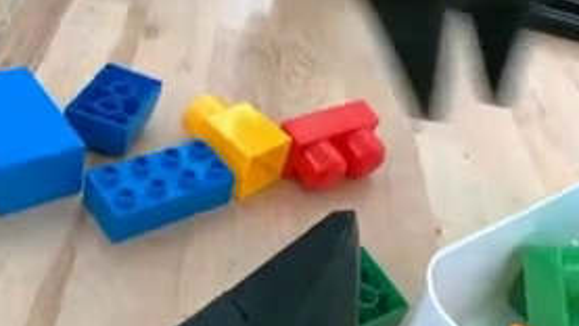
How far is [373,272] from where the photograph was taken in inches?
13.26

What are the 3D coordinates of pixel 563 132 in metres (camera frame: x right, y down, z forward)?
(0.220, -0.024, 0.517)

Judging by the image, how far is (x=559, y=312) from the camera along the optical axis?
303 millimetres

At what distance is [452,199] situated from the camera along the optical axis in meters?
0.424

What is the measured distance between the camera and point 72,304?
315 mm

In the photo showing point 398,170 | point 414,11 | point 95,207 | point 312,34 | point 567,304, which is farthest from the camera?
point 312,34

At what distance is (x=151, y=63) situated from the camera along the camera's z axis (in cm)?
45.3

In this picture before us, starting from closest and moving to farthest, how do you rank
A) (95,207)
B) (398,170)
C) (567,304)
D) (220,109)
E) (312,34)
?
(567,304), (95,207), (220,109), (398,170), (312,34)

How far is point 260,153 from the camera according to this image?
367 millimetres

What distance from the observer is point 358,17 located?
57.1 cm

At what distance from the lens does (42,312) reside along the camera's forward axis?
0.309 meters

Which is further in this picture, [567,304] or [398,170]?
[398,170]

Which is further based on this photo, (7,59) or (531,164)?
(531,164)

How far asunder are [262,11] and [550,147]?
248 mm

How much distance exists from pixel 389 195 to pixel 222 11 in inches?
8.04

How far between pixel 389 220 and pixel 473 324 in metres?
0.081

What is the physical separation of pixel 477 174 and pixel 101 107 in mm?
236

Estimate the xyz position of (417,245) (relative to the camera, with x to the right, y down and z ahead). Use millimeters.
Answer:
(74, 47, 387)

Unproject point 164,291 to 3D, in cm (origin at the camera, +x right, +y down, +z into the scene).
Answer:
(-5.4, 5.8, 32.9)

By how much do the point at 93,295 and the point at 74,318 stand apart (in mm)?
13

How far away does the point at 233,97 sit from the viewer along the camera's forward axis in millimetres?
448

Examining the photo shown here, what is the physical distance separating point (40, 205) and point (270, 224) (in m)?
0.108
